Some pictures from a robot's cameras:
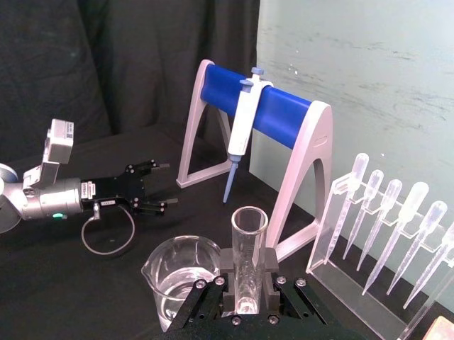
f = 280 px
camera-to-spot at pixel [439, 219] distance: 11.3 in.
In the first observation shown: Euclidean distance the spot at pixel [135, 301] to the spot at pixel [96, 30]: 25.7 in.
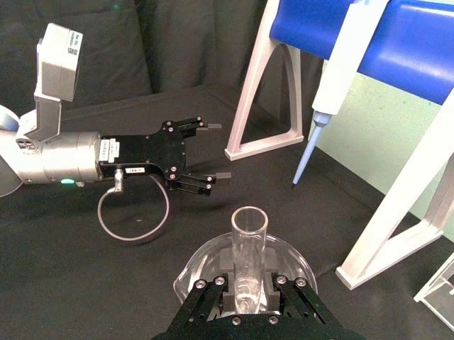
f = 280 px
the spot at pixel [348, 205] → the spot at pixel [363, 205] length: 0.9 in.
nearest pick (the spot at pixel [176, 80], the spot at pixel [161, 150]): The spot at pixel [161, 150].
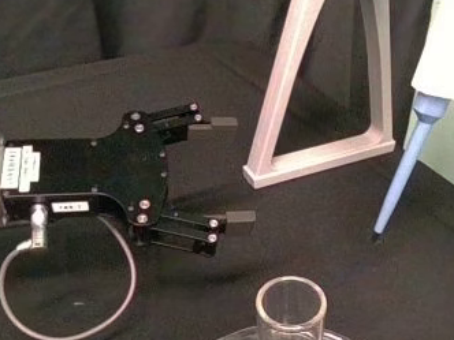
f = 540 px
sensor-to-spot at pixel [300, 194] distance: 19.7 in.
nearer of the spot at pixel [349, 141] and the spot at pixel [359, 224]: The spot at pixel [359, 224].
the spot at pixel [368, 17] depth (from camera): 18.6 in.
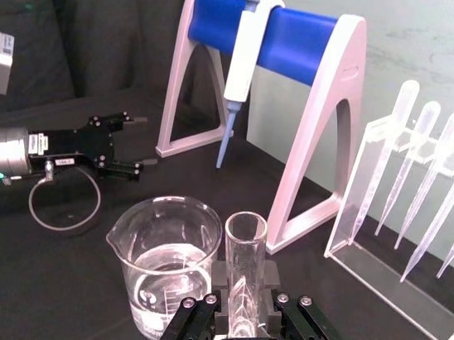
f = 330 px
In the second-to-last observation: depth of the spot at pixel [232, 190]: 19.8 in.
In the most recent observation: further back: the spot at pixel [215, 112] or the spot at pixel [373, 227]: The spot at pixel [215, 112].
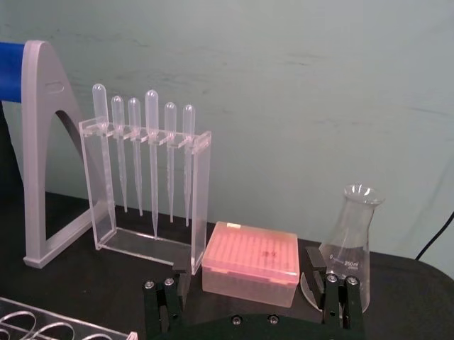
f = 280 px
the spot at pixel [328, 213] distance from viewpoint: 30.4 in.
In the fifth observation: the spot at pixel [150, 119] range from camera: 12.7 in.
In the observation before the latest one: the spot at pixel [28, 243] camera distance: 16.0 in.
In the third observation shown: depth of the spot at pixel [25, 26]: 26.7 in.
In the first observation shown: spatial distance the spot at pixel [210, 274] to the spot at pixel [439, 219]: 11.3 in.
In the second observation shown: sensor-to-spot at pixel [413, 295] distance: 12.4 in.
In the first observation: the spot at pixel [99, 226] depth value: 21.0 in.
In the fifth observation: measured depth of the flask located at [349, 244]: 12.2 in.
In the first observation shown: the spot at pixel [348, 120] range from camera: 29.7 in.
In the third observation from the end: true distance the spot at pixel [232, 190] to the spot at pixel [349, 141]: 5.6 in.
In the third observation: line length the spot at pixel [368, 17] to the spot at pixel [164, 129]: 8.8 in.
